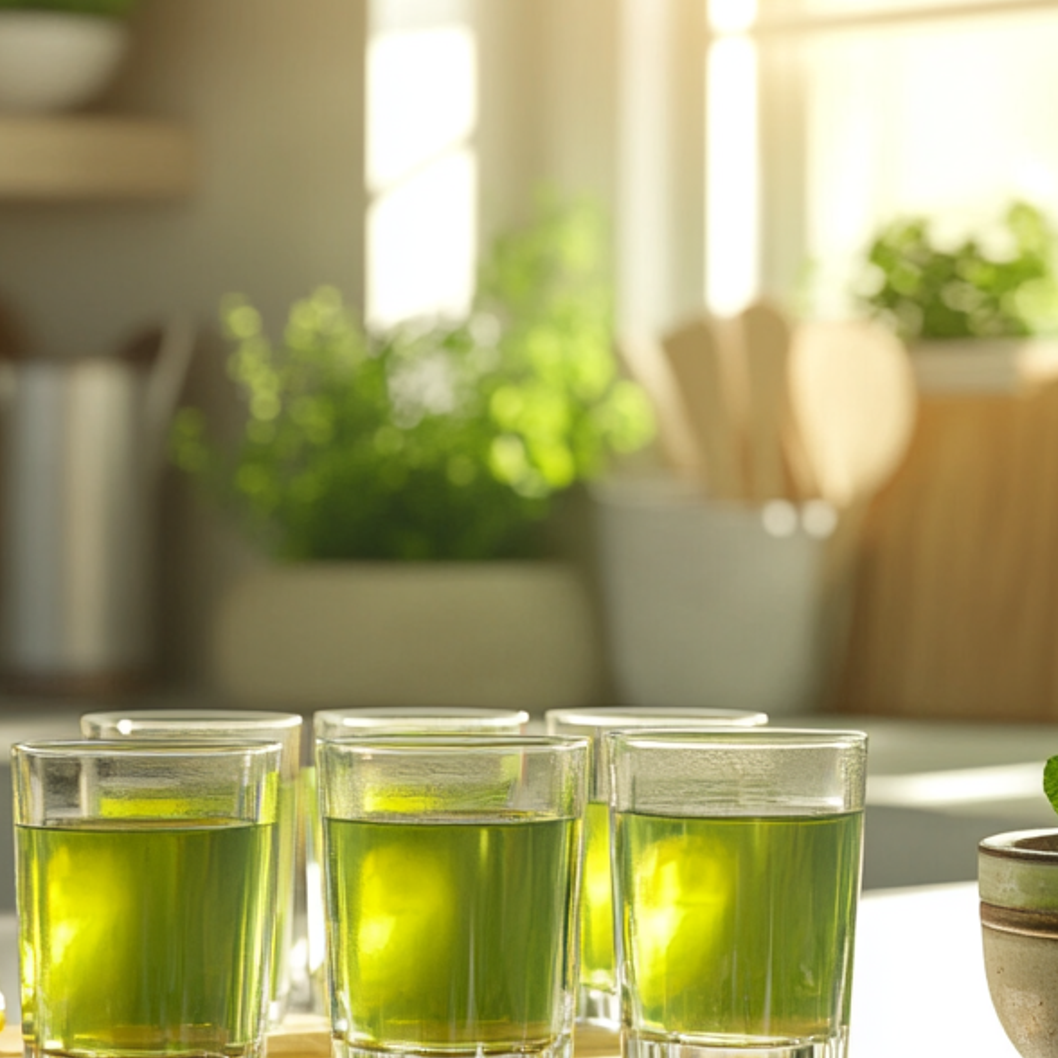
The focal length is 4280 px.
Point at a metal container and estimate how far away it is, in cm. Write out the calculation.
Position in the image: (80, 513)
Edges: (65, 686), (94, 358)
Size in the image = sqrt((94 - 65)**2 + (686 - 358)**2) = 329 px
Real size ~ 19.6 cm
Distance from the camera = focal length * real size / size in the image = 4280 * 19.6 / 329 = 255.0 cm
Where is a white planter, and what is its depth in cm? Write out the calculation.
Position in the image: (407, 636)
Edges: (209, 636), (592, 630)
Size in the image = sqrt((592 - 209)**2 + (636 - 630)**2) = 383 px
Real size ~ 20.7 cm
Distance from the camera = focal length * real size / size in the image = 4280 * 20.7 / 383 = 231.3 cm
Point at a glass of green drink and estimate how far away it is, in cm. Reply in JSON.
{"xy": [454, 911], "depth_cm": 94.0}
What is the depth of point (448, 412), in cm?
241.4
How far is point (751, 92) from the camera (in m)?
2.480
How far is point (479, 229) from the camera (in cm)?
250.1
